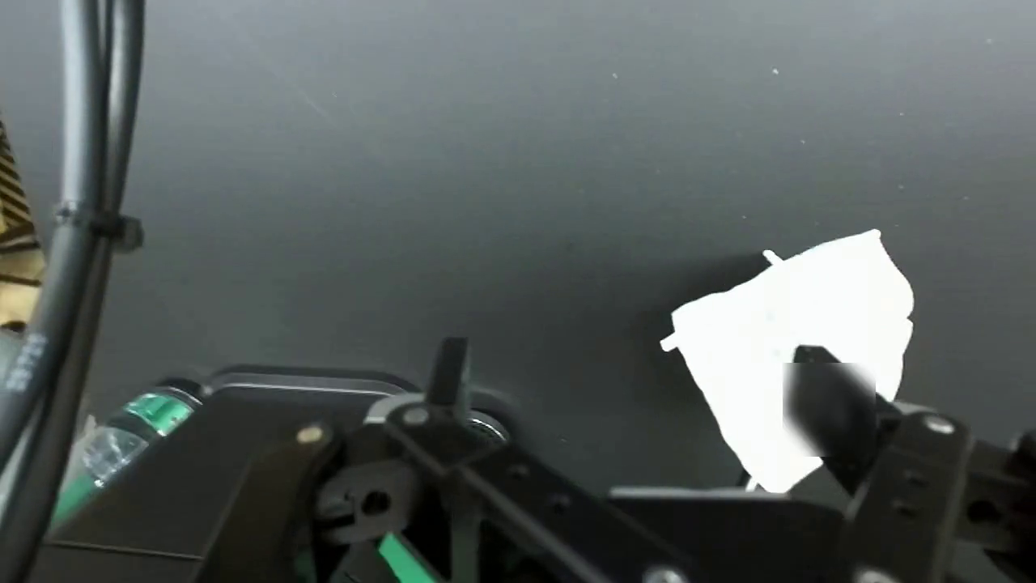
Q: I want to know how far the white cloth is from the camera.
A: approx. 37.9 cm
